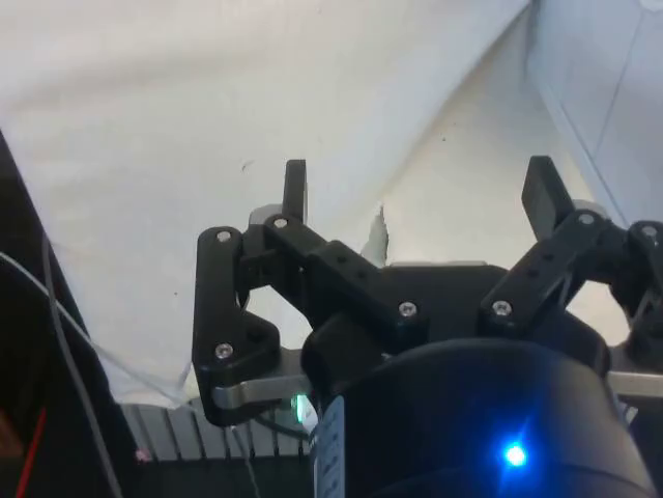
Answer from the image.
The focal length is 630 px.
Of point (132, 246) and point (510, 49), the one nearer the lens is point (510, 49).
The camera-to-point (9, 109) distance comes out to 58.8 cm.
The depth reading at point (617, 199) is 40.3 cm.
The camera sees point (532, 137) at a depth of 62.2 cm.
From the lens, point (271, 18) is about 53.6 cm away.
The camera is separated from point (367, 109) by 59.4 cm.
